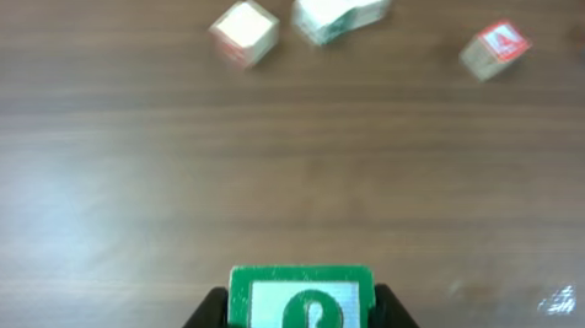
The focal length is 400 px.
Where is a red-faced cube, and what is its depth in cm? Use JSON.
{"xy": [499, 44], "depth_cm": 30.3}
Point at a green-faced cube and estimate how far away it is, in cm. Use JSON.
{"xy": [323, 12], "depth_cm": 29.8}
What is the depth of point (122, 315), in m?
0.256
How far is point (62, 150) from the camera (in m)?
0.282
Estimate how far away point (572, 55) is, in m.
0.341
